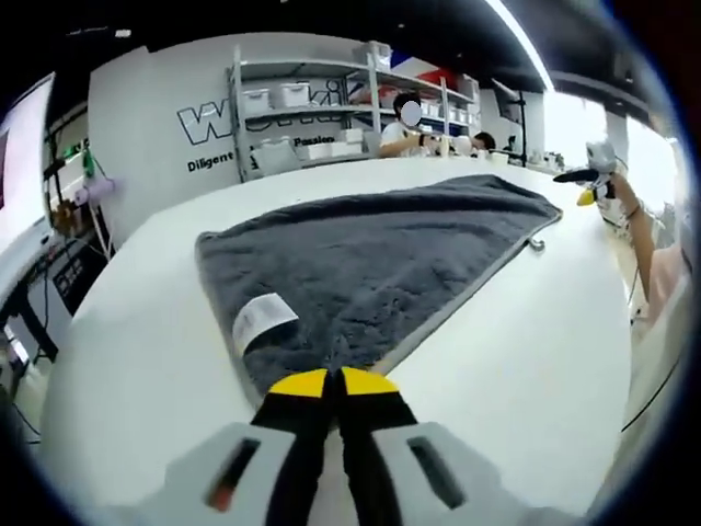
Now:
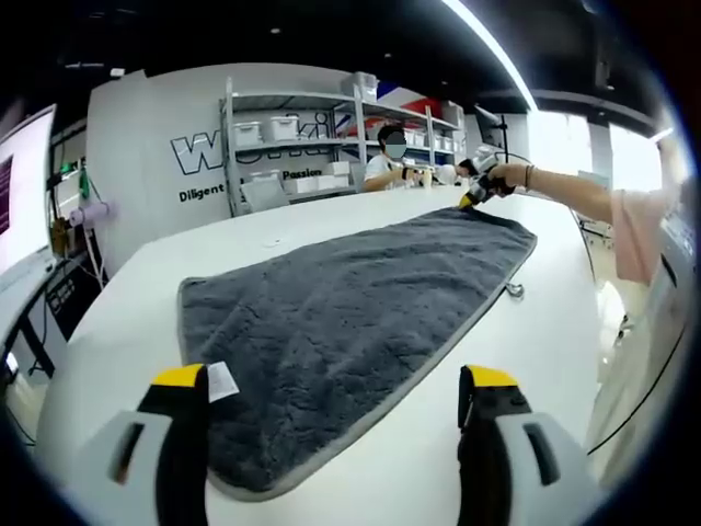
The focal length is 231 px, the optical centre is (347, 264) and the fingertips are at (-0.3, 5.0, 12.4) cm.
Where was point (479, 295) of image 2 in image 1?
[506, 241]
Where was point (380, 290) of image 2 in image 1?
[414, 233]
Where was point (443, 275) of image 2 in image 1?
[471, 224]
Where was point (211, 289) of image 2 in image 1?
[232, 238]
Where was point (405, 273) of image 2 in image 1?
[436, 220]
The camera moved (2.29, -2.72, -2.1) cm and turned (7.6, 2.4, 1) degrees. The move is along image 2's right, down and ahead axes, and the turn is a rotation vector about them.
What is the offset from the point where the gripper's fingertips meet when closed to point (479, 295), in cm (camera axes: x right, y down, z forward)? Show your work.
Match in image 1: (506, 241)
Lens distortion: too large to triangulate
Depth by eye ≈ 24.2 cm
Right of the camera ≈ 15.8 cm
Down from the camera ≈ 3.7 cm
Offset = (right, down, depth) - fingertips = (15.8, 3.7, 24.2) - (-0.3, 5.0, 12.4) = (16.1, -1.3, 11.8) cm
Would closing now pinch that exact spot? no
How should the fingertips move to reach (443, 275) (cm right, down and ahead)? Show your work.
Match in image 1: (471, 224)
Lens distortion: too large to triangulate
Depth by eye ≈ 29.2 cm
Right of the camera ≈ 12.9 cm
Down from the camera ≈ 1.5 cm
Offset = (right, down, depth) - fingertips = (12.9, 1.5, 29.2) - (-0.3, 5.0, 12.4) = (13.2, -3.5, 16.8) cm
Would closing now pinch that exact spot? no
